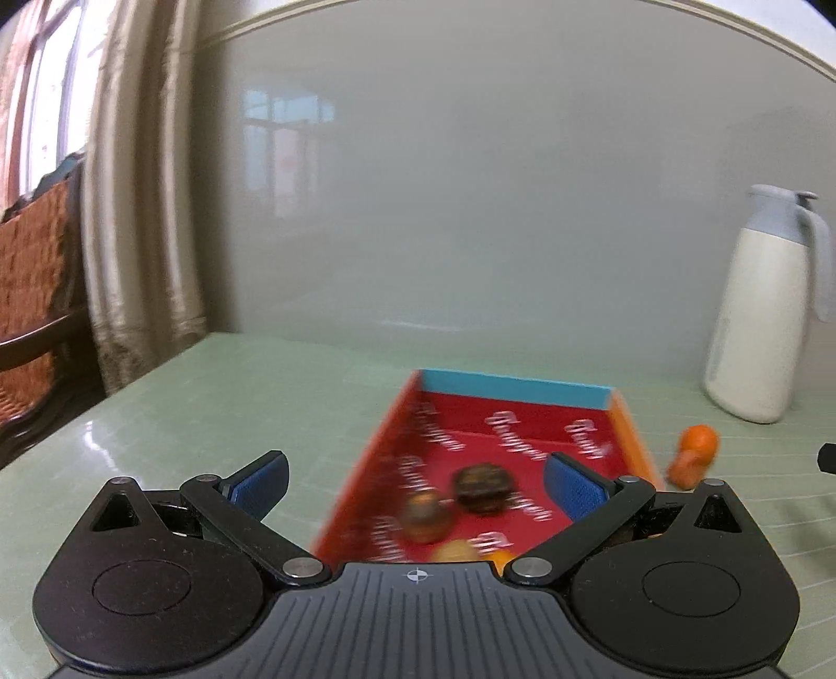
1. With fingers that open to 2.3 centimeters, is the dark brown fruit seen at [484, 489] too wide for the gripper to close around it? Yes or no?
Yes.
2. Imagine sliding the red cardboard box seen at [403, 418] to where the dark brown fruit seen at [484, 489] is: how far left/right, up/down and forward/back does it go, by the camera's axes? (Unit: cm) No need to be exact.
Right by 5 centimeters, down by 4 centimeters and back by 4 centimeters.
